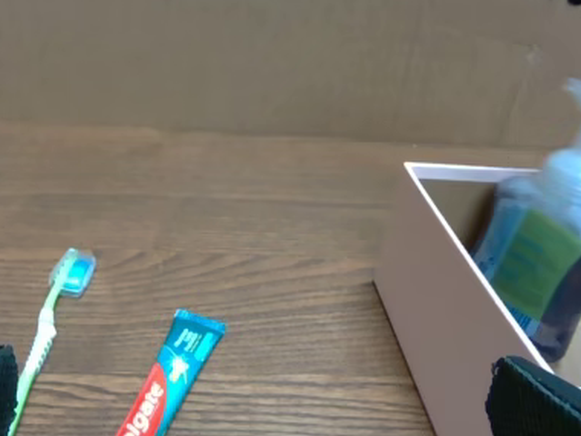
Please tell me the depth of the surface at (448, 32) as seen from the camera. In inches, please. 22.6 in
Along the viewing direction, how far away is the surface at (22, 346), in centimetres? 29.6 cm
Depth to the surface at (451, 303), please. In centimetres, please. 26.7 cm
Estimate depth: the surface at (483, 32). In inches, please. 22.8 in
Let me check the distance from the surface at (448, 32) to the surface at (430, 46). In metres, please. 0.024 m
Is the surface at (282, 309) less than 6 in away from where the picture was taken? no
